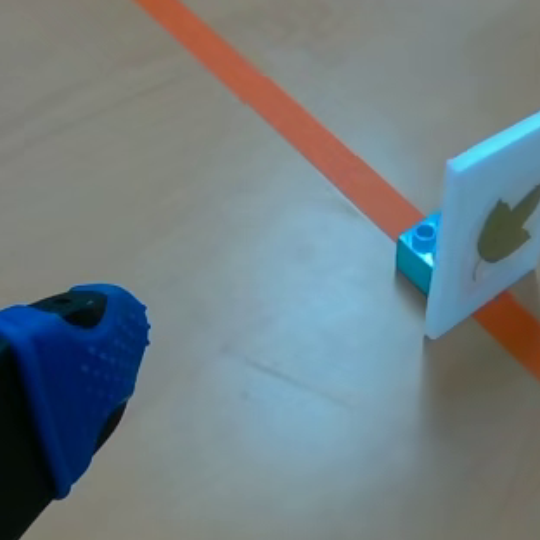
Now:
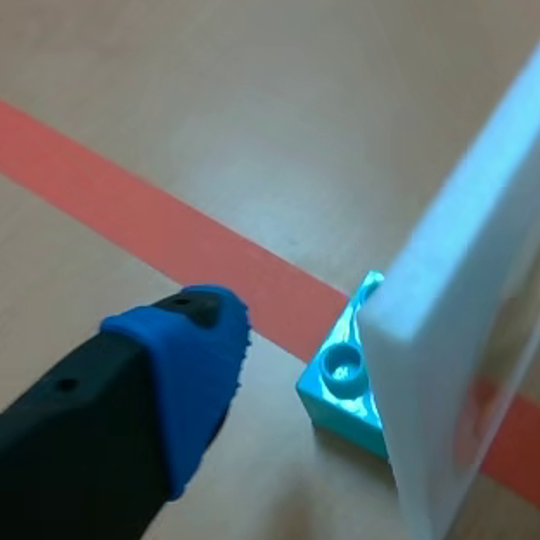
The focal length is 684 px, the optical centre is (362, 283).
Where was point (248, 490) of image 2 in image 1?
[355, 294]
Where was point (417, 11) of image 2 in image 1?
[511, 80]
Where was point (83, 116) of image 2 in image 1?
[301, 88]
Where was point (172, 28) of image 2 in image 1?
[362, 51]
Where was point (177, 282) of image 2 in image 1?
[338, 189]
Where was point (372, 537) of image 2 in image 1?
[412, 330]
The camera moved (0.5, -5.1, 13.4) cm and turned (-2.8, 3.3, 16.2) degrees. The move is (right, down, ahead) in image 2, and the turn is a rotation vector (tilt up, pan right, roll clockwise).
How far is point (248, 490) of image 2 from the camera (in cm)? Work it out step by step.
Same point in image 1: (355, 294)
Lens distortion: small
Without the rotation = (355, 294) rotated by (2.8, -3.3, -16.2) degrees = (315, 268)
Parallax in y = 268 − 490 = -222 px
Pixels from centre = 268 − 283 = -15 px
Depth = (focal length × move down − pixels from centre × move ahead) / parallax = (684 × (-5.1) − (-15) × 13.4) / (-222) = (-3488.4 − (-201)) / (-222) = -3287.4 / (-222) = 14.8 cm
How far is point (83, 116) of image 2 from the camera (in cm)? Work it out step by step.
Same point in image 1: (301, 88)
Lens distortion: small
Without the rotation = (301, 88) rotated by (2.8, -3.3, -16.2) degrees = (202, 81)
Parallax in x = 202 − 83 = 119 px
Pixels from centre = 202 − 362 = -160 px
Depth = (focal length × move right − pixels from centre × move ahead) / parallax = (684 × 0.5 − (-160) × 13.4) / 119 = (342 − (-2144)) / 119 = 2486 / 119 = 20.9 cm
